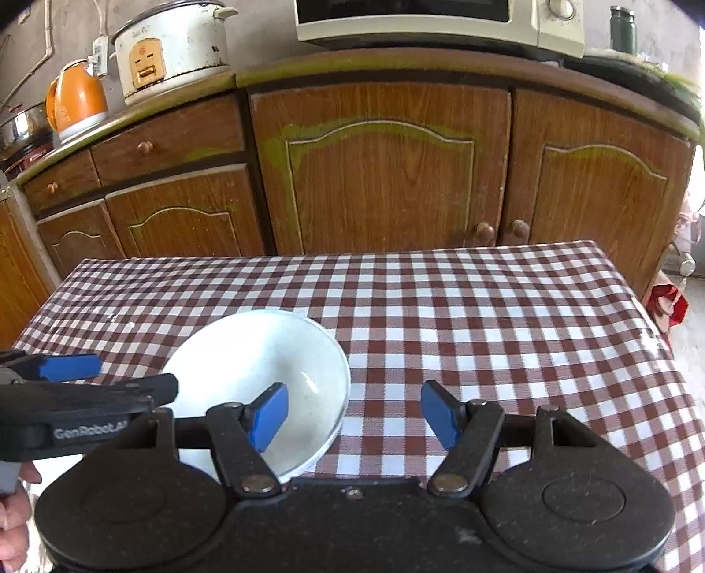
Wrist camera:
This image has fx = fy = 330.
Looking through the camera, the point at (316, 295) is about 13.4 inches away.
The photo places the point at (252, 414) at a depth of 3.7 inches.
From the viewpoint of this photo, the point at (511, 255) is 15.5 inches away.
